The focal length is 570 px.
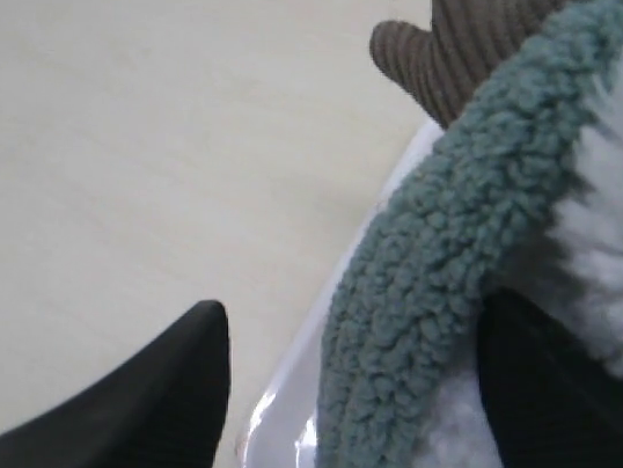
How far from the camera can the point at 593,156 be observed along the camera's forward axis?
0.084 meters

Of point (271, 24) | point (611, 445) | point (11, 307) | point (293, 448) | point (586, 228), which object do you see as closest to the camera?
point (611, 445)

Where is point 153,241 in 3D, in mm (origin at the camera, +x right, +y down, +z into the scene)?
(-73, 3, 266)

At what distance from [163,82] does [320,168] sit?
11.4 cm

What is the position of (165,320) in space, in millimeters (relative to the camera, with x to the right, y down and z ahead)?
(-61, 36, 245)

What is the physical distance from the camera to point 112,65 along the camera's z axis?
334 millimetres

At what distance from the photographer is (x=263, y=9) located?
13.18 inches

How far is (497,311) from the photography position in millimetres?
105

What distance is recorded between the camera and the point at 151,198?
27.9 cm

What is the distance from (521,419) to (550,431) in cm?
1.2

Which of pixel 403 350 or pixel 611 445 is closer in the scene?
pixel 611 445

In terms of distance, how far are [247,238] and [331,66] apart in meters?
0.108

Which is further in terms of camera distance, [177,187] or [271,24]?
[271,24]

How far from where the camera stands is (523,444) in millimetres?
95

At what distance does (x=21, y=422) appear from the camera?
236 mm

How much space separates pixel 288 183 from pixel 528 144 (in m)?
0.187

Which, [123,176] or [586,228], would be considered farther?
[123,176]

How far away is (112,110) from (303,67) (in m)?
0.107

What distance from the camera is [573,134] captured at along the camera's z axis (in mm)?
85

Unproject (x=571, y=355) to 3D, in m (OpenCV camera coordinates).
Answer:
(0.039, 0.018, 0.087)

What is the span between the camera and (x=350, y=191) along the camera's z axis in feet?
0.849

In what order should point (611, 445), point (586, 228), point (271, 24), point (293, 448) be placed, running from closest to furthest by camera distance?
point (611, 445) → point (586, 228) → point (293, 448) → point (271, 24)

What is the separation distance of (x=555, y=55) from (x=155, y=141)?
0.245m
